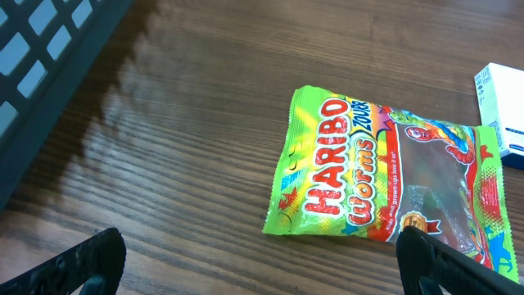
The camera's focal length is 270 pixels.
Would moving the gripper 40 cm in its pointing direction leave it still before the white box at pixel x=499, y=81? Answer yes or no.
No
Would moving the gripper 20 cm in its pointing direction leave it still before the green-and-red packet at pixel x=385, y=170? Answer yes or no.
No
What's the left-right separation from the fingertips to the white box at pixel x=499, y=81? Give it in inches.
9.1 in to the right
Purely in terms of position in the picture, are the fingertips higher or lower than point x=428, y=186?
Lower
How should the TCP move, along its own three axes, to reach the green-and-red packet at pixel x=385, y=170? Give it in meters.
0.085 m to the right, 0.023 m down, 0.088 m forward
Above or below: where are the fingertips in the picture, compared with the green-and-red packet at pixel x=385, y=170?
Below
